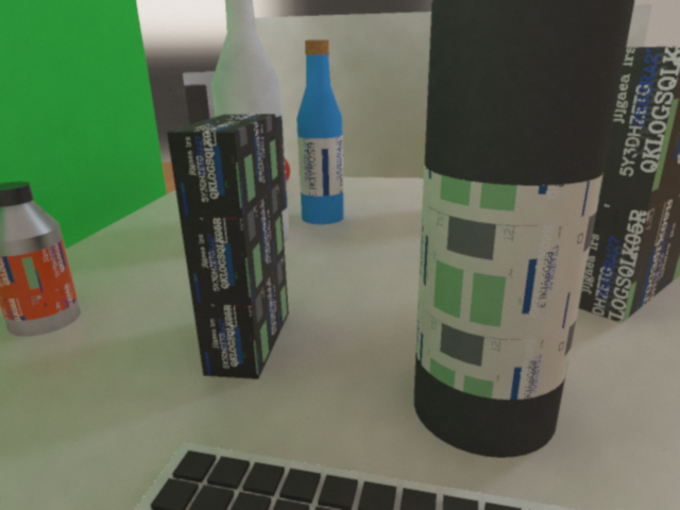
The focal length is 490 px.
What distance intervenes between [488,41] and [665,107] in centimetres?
21.9

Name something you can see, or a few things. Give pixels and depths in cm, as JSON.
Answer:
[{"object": "box", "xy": [232, 238], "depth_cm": 30.3}, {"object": "bottle", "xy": [320, 141], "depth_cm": 62.1}]

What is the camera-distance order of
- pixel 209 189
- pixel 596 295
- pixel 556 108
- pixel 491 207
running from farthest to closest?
pixel 596 295
pixel 209 189
pixel 491 207
pixel 556 108

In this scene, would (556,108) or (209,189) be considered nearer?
(556,108)

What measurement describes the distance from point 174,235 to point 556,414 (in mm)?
504

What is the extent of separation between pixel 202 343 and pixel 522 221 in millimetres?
226

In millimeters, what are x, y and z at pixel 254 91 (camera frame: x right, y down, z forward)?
(-91, -174, 518)

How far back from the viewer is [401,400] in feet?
1.05

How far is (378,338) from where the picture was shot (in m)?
0.39

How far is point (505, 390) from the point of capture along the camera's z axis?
25.5 centimetres

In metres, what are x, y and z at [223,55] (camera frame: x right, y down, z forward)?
(-0.125, -0.213, 0.520)

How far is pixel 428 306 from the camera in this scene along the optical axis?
0.27 meters

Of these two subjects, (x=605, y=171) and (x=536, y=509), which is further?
(x=605, y=171)

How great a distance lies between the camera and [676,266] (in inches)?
18.43

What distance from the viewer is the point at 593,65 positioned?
7.79 inches

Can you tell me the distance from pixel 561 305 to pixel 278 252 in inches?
8.58

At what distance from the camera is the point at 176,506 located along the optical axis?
22.6 cm

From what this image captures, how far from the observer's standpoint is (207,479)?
0.787ft
